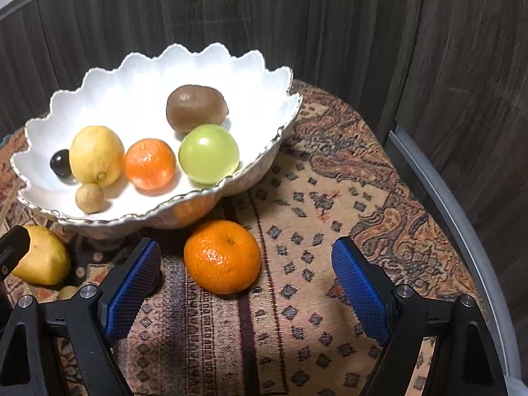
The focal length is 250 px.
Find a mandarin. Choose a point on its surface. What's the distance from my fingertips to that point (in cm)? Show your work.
Where the fingertips would meet: at (248, 240), depth ≈ 12.9 cm
Mandarin: at (222, 256), depth ≈ 13.0 cm
Ahead = object depth - fingertip depth = 13.0 - 12.9 = 0.1 cm
Right of the fingertips ≈ -1.4 cm
Down from the fingertips ≈ 1.0 cm
Straight-line distance = sqrt(ahead^2 + right^2 + down^2) = sqrt(0.1^2 + (-1.4)^2 + 1.0^2) = 1.7 cm
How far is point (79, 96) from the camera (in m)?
0.258
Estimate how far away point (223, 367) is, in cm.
11.2
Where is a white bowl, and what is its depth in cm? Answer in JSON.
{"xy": [126, 100], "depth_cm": 30.0}
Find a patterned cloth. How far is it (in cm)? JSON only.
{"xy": [285, 347], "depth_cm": 11.9}
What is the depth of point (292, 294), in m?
0.144
